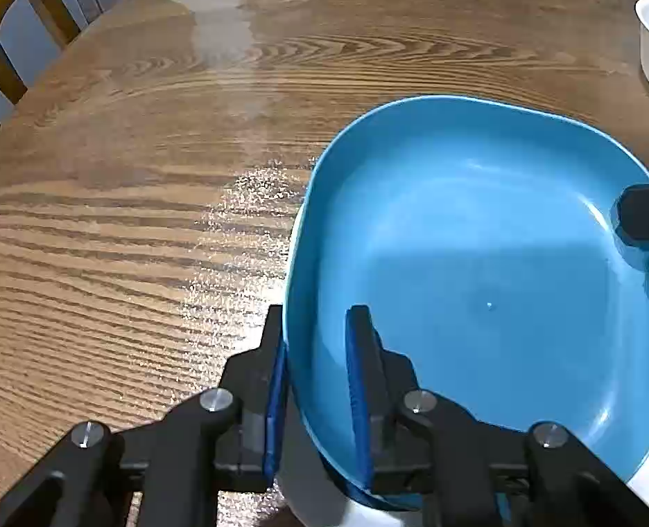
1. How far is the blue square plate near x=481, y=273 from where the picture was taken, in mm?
135 millimeters
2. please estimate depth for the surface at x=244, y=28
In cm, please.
28.8 centimeters
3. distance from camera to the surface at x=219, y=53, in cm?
27.2 centimeters
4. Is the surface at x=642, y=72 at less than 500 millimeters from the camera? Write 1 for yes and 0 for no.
1
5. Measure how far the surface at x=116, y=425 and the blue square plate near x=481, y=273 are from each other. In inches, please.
5.9 inches
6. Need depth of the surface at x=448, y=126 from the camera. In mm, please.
141 millimeters
